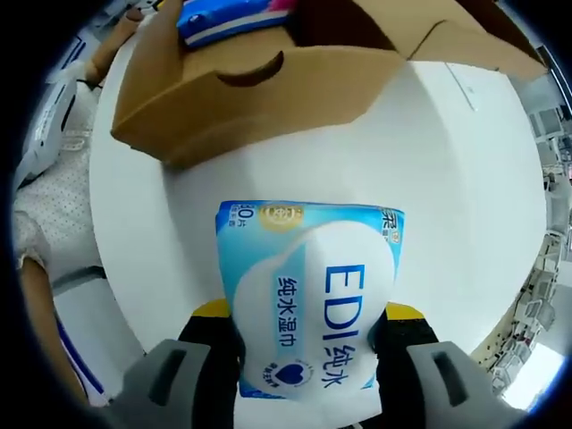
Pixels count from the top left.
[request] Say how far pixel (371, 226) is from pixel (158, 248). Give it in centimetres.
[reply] 16.8 centimetres
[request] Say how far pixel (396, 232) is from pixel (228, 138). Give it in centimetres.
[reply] 11.4 centimetres
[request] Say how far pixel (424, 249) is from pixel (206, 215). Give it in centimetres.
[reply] 19.8 centimetres
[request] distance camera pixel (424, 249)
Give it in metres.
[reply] 0.153 metres
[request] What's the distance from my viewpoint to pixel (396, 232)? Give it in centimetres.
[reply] 7.6 centimetres
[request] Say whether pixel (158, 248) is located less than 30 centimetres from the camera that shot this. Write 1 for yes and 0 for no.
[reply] 1
